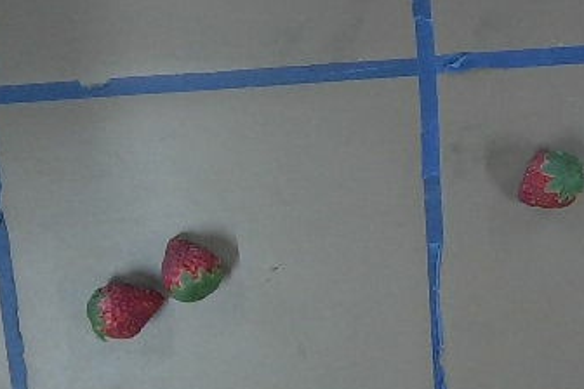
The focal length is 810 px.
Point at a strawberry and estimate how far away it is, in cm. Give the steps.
Pixel: (555, 179)
Opposite edges: (525, 171), (581, 190)
Size in the image = √((581 − 525)² + (190 − 171)²) = 59 px
True size ≈ 3.1 cm
Depth = focal length × true size / size in the image = 810 × 3.1 / 59 = 42.6 cm
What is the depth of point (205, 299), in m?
0.461
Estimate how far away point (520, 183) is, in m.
0.460
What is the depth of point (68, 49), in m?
0.436
